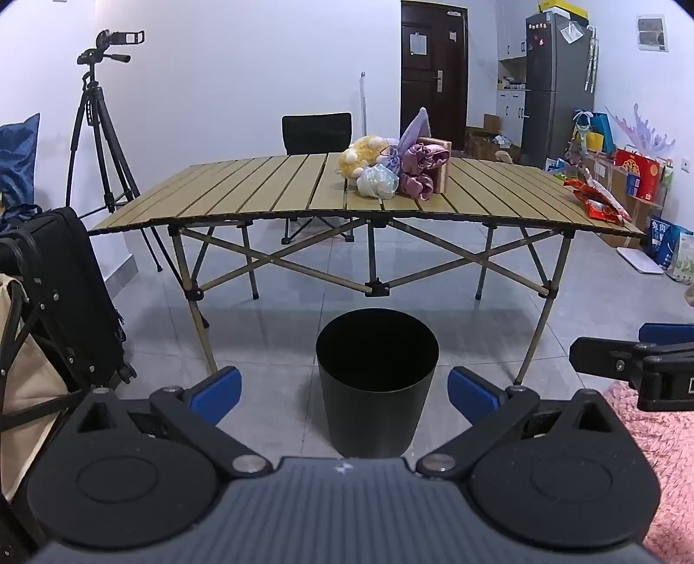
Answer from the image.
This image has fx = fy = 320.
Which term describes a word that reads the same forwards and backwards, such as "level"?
Such a word is called a palindrome.
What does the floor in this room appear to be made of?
Glossy grey tiles
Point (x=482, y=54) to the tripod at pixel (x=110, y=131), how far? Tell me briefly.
It's about 4.54 meters.
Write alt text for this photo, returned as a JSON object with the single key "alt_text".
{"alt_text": "A robot gripper's view of a white-walled room with a slatted folding table, a round black bin and a tripod."}
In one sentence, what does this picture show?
It shows a room with a slatted folding table holding a bunch of colourful items, a black bin in front of it, a tripod to the left and a dark fridge at the back, with black gripper parts in the foreground.
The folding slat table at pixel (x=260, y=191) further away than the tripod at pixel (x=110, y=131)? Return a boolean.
False
